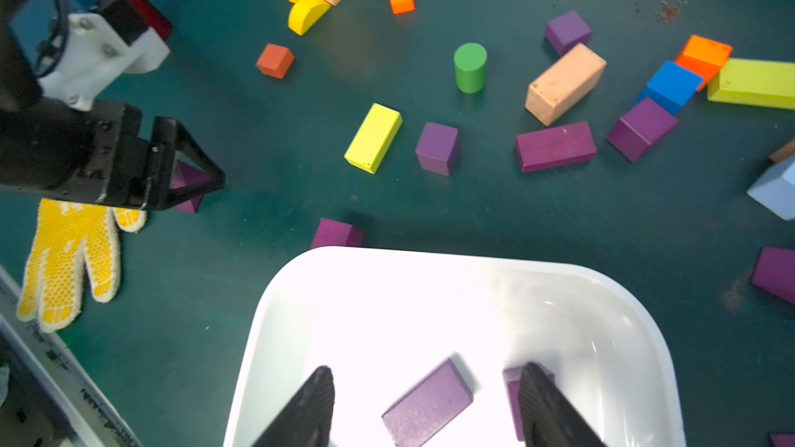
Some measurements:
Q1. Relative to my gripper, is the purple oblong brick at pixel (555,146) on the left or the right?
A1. Right.

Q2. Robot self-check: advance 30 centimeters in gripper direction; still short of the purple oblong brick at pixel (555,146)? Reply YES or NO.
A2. NO.

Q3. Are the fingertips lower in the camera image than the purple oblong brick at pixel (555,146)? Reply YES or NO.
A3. YES.

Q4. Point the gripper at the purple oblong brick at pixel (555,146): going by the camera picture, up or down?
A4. Up.

